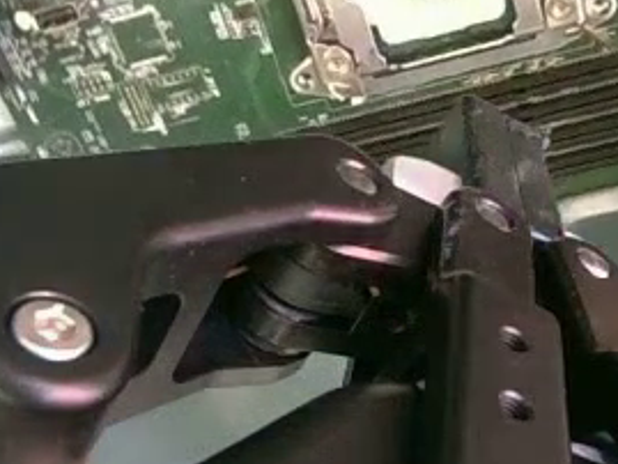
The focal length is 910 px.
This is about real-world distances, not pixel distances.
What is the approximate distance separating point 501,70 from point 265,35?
0.246ft

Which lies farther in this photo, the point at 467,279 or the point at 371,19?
the point at 371,19

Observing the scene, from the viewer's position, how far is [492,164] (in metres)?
0.14

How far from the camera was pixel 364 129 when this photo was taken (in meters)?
0.29

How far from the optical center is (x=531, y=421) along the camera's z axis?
8.1 cm

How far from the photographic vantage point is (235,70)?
292 millimetres

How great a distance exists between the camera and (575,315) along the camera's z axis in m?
0.11

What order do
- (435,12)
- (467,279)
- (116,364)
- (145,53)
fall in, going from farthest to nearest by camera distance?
(145,53) > (435,12) > (467,279) > (116,364)

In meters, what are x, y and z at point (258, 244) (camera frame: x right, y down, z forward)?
(-0.005, 0.001, 0.100)

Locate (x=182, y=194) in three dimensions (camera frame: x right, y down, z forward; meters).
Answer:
(-0.013, -0.004, 0.096)

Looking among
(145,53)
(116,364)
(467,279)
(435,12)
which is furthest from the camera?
(145,53)

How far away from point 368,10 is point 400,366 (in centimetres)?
18.6

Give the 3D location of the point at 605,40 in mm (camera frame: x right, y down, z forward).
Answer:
(92, -60, 272)

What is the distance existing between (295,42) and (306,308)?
0.19m

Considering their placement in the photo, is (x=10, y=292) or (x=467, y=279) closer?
(x=10, y=292)

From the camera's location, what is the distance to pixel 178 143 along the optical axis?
30.9 cm

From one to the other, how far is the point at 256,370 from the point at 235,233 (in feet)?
0.07

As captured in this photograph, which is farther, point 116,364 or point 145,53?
point 145,53

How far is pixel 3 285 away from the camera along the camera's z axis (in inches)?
2.97

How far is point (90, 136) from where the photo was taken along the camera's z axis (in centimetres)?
31.1

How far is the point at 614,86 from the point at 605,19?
22 millimetres

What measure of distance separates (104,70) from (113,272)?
8.97 inches

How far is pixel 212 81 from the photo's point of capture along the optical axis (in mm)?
295
